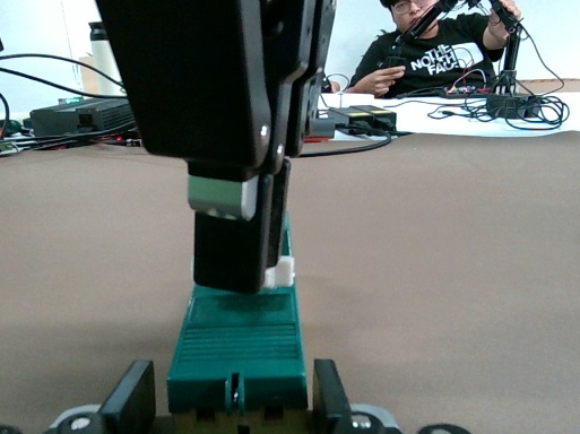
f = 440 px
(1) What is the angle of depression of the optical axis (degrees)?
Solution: 20°.
